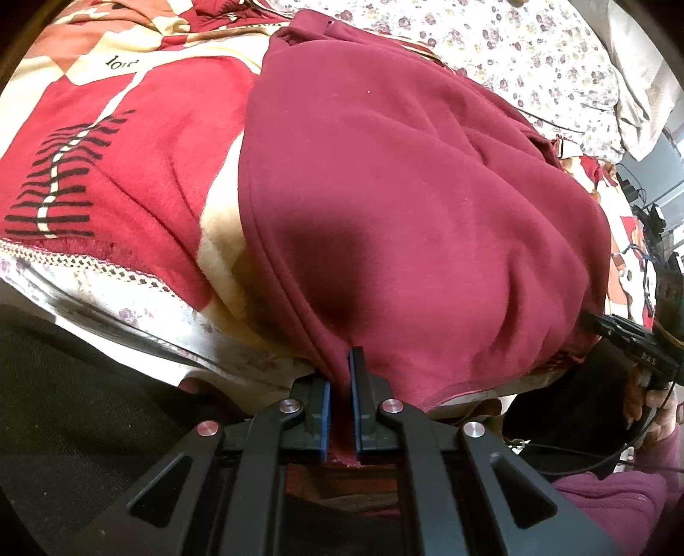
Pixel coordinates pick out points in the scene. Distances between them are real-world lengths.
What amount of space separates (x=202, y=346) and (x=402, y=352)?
0.122 meters

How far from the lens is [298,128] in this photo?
0.119m

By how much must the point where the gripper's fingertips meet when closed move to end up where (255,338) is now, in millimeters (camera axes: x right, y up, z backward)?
(-46, 7, -2)

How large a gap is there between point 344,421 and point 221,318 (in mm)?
77

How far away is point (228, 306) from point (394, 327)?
0.080 metres

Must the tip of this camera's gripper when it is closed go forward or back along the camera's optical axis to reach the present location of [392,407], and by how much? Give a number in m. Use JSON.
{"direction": "back", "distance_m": 0.055}

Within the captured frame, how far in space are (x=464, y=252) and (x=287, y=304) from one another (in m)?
0.102

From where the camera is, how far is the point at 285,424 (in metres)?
0.069

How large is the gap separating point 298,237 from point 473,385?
0.147m

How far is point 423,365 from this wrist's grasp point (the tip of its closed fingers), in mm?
46

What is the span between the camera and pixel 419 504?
41mm

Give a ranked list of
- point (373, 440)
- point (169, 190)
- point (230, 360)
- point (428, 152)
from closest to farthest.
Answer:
point (373, 440)
point (169, 190)
point (428, 152)
point (230, 360)

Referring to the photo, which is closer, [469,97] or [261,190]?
[261,190]

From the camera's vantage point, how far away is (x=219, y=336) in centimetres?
14.3

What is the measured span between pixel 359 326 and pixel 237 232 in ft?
0.231

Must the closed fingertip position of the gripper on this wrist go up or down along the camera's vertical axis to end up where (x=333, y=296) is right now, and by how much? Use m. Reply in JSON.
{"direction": "up", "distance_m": 0.031}

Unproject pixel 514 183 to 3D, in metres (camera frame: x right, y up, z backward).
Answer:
(0.136, 0.082, -0.164)

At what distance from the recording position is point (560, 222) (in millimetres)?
169

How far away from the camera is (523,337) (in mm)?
149

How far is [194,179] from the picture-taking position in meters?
0.104

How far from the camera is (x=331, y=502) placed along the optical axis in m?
0.204

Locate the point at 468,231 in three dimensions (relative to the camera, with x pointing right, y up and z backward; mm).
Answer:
(74, 33, -140)

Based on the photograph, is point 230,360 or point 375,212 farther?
point 230,360

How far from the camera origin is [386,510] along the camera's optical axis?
0.203m

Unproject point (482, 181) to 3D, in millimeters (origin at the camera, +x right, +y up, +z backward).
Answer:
(88, 66, -140)

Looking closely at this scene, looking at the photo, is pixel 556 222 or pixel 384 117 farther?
pixel 556 222

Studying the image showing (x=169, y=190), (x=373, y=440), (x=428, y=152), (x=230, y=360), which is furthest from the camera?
(x=230, y=360)
